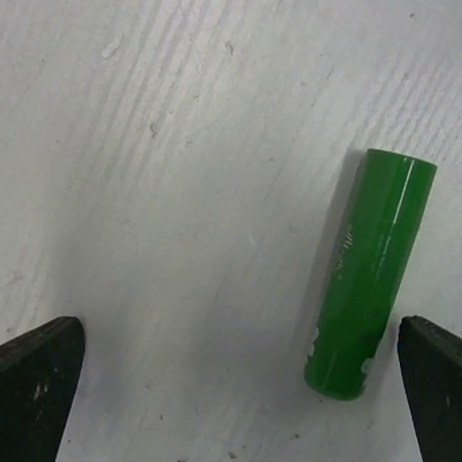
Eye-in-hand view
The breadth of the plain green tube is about 1.9 cm.
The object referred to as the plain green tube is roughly 6.6 cm long.
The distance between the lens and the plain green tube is 13.5 cm.
